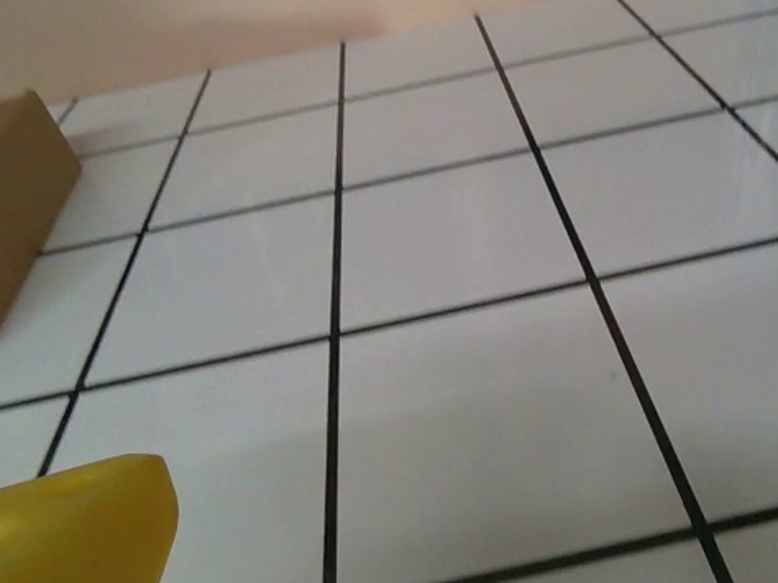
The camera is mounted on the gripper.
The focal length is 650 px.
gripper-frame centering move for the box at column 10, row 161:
left 23.2 centimetres, then down 3.2 centimetres
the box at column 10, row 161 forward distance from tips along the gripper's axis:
23.4 centimetres
